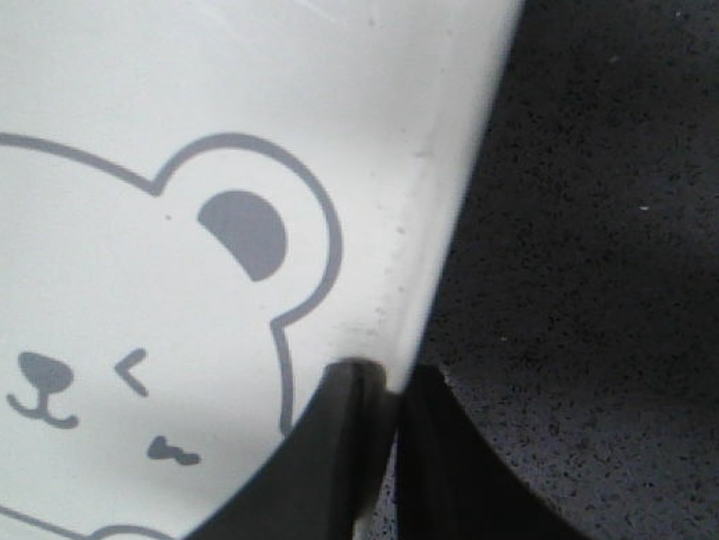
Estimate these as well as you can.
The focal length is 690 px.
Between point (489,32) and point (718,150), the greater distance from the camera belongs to point (718,150).
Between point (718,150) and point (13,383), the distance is 225 mm.
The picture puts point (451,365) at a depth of 257 mm.
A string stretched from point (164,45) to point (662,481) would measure 222 mm.
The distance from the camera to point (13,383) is 137 mm.
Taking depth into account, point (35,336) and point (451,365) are 159 mm apart.
